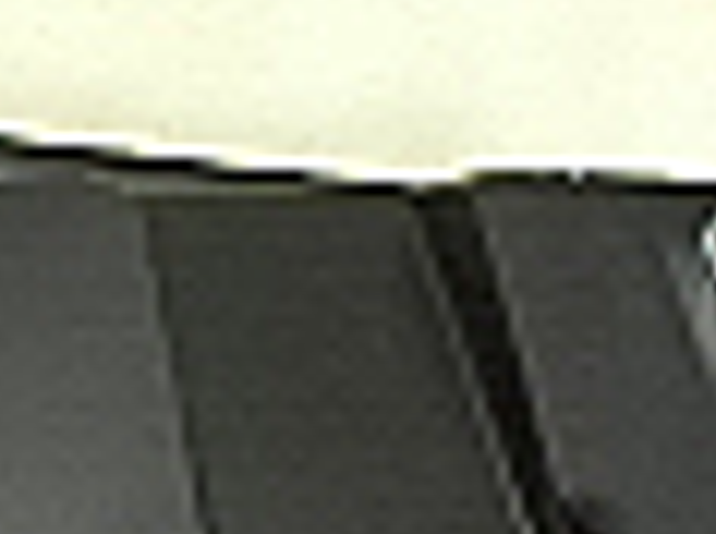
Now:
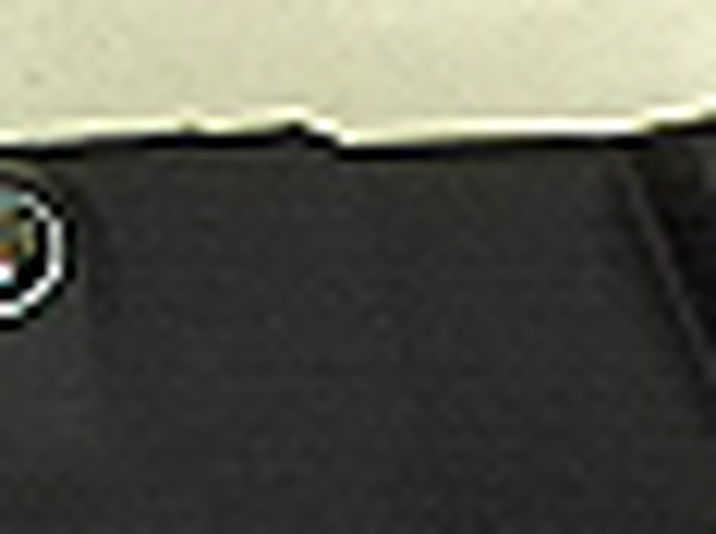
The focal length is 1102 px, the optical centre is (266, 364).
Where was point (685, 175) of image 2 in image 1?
[464, 234]
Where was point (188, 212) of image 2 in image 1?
out of view
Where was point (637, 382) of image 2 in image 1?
[412, 430]
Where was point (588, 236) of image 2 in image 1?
[371, 286]
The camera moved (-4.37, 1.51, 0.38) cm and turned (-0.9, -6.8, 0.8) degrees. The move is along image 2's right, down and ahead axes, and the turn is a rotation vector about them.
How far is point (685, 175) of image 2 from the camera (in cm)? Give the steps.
In image 1: (464, 234)
Lens distortion: small
Without the rotation = (464, 234) rotated by (0.9, 6.8, -0.8) degrees = (601, 209)
Shift in x = 601 - 685 = -84 px
Pixels from centre = 601 - 266 = 335 px
Depth = (focal length * move right - pixels from centre * move ahead) / shift = (1102 * (-4.37) - 335 * 0.38) / (-84) = (-4815.74 - 127.3) / (-84) = -4943.04 / (-84) = 58.8 cm
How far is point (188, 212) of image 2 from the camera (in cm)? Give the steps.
In image 1: out of view, so can't triangulate
Estimated depth ~ 48.5 cm
